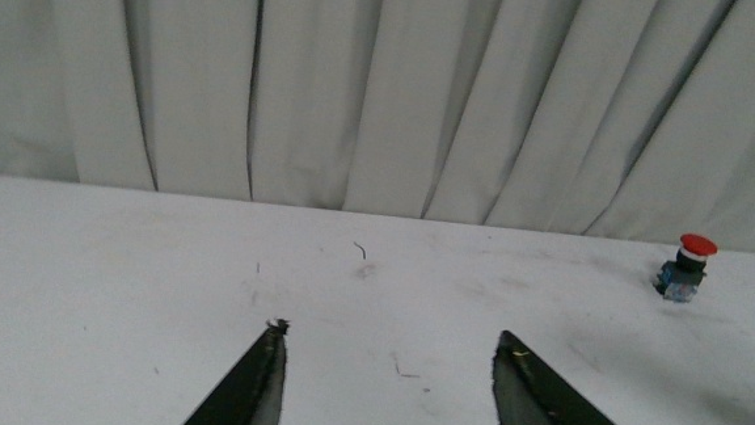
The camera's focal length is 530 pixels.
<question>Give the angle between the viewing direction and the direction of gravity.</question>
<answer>about 60 deg</answer>
